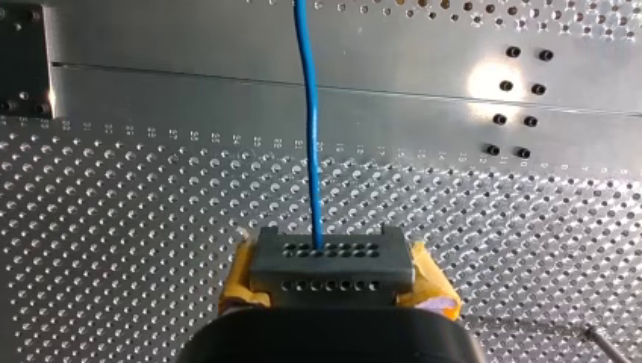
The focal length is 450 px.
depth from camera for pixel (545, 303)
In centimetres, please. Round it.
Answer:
49 cm
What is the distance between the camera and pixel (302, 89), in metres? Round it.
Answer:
0.42 m
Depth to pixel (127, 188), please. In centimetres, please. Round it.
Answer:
45 cm
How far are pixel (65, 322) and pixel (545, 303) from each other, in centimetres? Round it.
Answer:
52 cm
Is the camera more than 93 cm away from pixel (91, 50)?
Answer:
no
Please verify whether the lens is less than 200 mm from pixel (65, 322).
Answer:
no
